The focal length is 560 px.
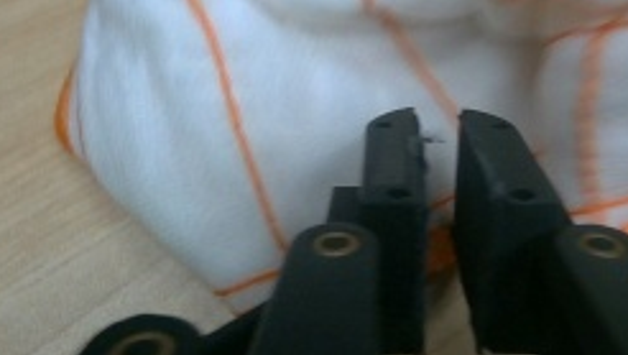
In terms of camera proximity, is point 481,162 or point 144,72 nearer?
point 481,162

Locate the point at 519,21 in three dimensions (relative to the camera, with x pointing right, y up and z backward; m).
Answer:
(0.037, 0.028, -0.096)

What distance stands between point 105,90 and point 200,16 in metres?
0.02

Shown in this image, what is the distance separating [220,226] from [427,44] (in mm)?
50

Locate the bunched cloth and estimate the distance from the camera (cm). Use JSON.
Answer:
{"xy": [356, 26], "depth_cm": 10.3}

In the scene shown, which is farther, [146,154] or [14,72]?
[14,72]

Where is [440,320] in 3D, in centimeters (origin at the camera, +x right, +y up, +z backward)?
(2.4, -2.7, -10.5)

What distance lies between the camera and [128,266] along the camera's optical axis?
117mm

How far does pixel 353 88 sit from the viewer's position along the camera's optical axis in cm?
10.1

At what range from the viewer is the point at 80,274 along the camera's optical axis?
0.384 ft

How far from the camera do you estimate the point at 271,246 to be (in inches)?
3.80

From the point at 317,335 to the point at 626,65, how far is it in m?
0.08

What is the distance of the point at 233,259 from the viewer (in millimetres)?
97

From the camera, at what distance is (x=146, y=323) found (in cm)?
6.5

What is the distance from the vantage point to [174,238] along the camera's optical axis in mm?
102

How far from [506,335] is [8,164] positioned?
10.9cm

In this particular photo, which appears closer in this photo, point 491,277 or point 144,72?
point 491,277

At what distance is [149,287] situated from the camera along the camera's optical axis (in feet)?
0.38
